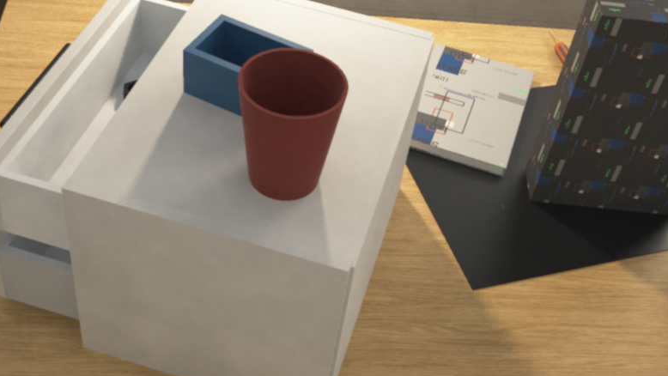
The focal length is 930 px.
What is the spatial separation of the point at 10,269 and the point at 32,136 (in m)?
0.15

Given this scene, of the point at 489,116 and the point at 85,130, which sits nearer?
the point at 85,130

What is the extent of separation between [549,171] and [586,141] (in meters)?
0.06

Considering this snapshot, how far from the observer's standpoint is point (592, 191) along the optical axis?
1.16 metres

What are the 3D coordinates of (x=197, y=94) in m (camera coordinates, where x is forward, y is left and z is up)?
(0.880, 0.129, 0.089)

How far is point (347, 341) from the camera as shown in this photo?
0.95 metres

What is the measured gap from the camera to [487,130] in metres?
1.23

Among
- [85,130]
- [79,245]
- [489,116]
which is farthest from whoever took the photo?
[489,116]

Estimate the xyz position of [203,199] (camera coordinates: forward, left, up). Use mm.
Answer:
(794, 112, -10)

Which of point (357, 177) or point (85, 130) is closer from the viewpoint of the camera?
point (357, 177)

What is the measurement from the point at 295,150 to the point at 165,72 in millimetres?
221

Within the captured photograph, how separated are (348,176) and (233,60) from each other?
0.597ft

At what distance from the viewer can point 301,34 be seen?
973mm

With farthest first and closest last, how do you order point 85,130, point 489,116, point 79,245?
point 489,116 → point 85,130 → point 79,245

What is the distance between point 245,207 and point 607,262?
0.52 m

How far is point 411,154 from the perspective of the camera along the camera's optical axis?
120.7cm

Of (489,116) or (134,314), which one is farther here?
(489,116)

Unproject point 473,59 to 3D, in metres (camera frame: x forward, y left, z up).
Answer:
(1.340, -0.201, 0.185)

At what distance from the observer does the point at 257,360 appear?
2.888 ft

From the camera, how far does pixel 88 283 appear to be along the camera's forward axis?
0.87 metres

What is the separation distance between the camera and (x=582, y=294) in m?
1.08

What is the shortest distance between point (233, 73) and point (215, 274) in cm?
18.3

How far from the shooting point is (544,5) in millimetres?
1726
